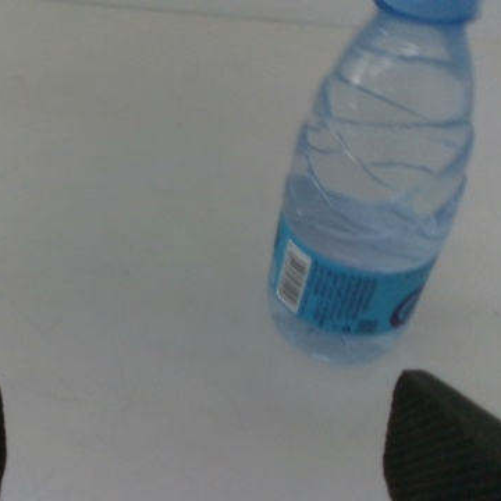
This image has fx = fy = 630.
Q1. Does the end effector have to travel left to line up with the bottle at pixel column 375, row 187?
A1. No

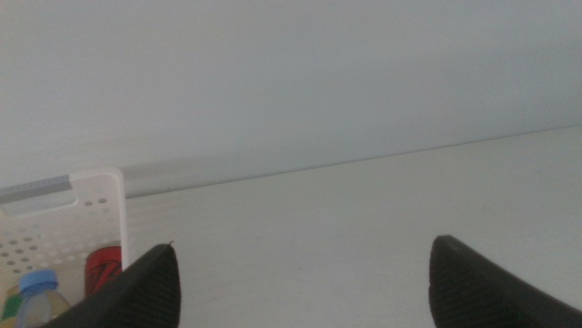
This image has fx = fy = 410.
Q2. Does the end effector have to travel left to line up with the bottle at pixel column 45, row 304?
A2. Yes

